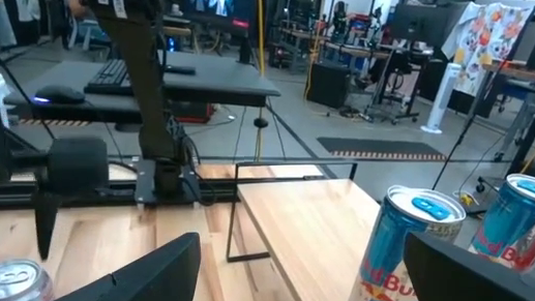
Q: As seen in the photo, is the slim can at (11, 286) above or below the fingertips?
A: below
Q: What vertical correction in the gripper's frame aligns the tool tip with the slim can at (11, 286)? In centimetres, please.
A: down 13.9 cm
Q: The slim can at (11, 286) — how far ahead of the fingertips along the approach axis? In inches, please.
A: approximately 6.3 in
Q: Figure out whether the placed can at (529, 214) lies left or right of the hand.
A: right
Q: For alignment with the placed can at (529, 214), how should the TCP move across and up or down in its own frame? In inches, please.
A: right 7.7 in, then down 2.4 in
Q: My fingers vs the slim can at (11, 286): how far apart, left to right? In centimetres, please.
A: left 25.4 cm
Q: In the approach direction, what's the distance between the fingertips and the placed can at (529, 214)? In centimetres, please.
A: approximately 14.9 cm
